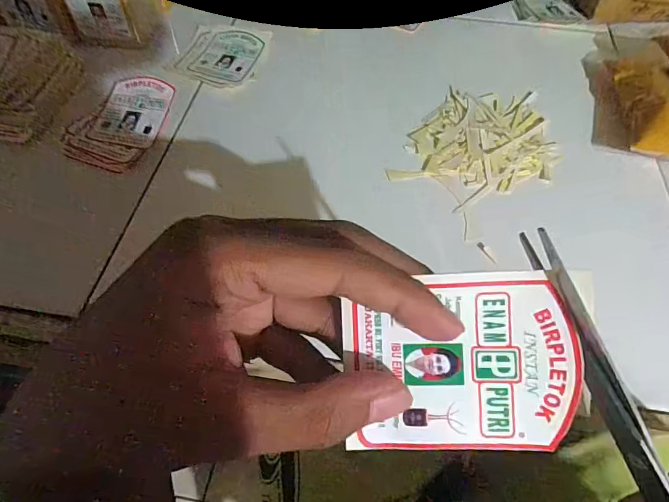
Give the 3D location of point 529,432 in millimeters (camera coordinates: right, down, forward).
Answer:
(64, 59, 138)

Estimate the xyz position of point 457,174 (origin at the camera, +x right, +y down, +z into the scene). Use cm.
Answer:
(9.7, -6.0, 33.3)

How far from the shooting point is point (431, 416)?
5.59 inches

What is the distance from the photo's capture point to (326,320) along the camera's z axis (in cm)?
15.3

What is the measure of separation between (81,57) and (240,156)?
0.573 feet

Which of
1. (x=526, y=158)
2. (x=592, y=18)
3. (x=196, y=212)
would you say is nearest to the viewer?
(x=196, y=212)

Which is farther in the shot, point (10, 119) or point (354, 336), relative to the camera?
point (10, 119)

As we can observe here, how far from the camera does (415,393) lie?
142mm

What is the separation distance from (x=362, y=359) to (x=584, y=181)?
0.946 feet

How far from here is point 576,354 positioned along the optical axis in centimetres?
13.4

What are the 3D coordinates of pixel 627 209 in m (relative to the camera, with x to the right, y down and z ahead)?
(0.229, -0.032, 0.330)

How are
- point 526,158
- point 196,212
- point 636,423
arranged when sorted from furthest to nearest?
point 526,158
point 196,212
point 636,423

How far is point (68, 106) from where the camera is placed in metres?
0.340

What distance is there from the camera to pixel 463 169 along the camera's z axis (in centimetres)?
33.5

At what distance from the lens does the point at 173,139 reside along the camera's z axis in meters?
0.339

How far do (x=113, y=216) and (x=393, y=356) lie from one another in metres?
0.238

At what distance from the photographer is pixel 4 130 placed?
12.54 inches

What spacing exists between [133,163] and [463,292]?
0.274 m

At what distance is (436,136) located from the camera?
1.153ft

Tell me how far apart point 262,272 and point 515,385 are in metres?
0.090

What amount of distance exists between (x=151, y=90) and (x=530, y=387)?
346 millimetres

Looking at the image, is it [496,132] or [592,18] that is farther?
[592,18]

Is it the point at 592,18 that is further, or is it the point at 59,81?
the point at 592,18
